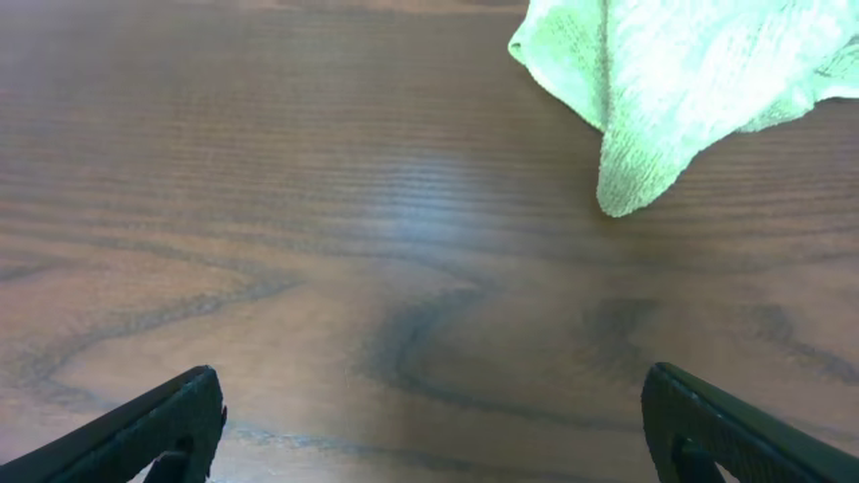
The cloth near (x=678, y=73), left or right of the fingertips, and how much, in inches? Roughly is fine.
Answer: 4 inches to the right.
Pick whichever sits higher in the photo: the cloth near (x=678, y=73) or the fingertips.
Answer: The cloth near (x=678, y=73).
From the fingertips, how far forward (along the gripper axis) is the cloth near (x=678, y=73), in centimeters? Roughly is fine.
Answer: 13 centimeters.
